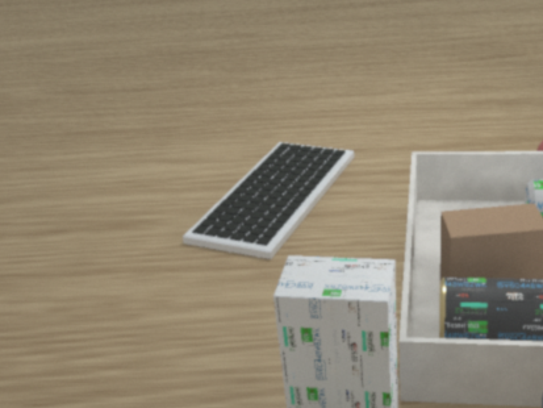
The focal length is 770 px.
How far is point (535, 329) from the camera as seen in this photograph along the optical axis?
29.24 inches

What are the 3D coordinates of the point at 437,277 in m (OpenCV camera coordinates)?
(0.199, 0.087, 0.915)

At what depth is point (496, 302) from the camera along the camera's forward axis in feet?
2.472

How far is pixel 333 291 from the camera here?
0.629m

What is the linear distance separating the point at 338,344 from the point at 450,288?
0.599 feet

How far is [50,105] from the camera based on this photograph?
1543mm

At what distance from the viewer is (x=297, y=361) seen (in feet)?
2.170

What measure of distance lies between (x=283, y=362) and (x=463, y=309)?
0.205 m

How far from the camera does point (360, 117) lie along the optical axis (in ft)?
4.443

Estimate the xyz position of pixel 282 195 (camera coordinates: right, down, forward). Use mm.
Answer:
(16, -12, 1107)

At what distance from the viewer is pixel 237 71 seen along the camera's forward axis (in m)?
1.618

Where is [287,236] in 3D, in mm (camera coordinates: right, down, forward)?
(22, 43, 1025)

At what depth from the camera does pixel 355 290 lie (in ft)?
2.057

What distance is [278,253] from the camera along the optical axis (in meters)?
1.002
